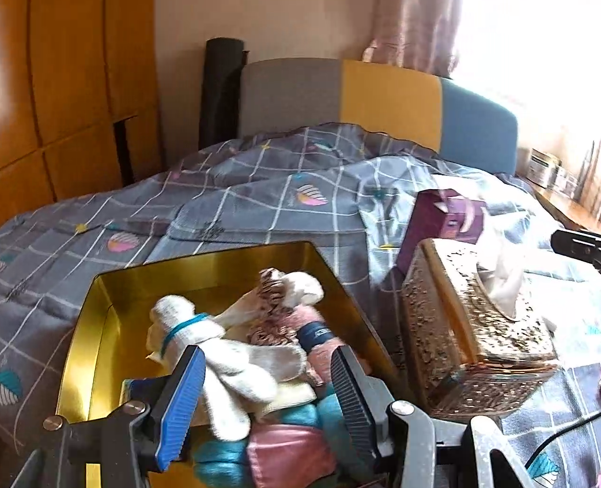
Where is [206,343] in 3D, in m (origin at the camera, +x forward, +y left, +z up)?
(0.187, 0.065, -0.070)

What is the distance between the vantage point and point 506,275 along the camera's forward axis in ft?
0.655

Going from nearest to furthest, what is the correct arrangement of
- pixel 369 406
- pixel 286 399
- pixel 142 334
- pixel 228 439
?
pixel 369 406, pixel 228 439, pixel 286 399, pixel 142 334

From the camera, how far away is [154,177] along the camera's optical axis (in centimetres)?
65.0

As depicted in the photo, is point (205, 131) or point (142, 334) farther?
point (205, 131)

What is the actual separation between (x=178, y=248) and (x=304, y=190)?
10.94 inches

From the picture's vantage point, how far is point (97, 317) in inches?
10.42

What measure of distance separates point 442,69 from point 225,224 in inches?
43.64

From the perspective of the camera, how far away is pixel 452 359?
0.180m

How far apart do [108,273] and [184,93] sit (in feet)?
4.152

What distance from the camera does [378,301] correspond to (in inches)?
13.57

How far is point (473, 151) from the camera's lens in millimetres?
930

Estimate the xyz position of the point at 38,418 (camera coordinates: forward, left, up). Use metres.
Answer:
(0.161, 0.265, -0.173)

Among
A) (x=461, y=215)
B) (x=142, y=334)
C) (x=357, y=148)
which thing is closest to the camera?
(x=142, y=334)

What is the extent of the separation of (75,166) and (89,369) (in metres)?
0.886

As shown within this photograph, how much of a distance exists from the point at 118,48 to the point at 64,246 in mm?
963

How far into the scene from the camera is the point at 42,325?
262 millimetres

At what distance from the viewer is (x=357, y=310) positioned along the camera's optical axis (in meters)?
0.263

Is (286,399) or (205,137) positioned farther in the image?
(205,137)

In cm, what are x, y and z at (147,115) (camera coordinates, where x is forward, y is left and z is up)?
(113.8, 69.6, 63.0)

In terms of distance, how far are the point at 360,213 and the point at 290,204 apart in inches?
5.32

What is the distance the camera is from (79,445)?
4.7cm
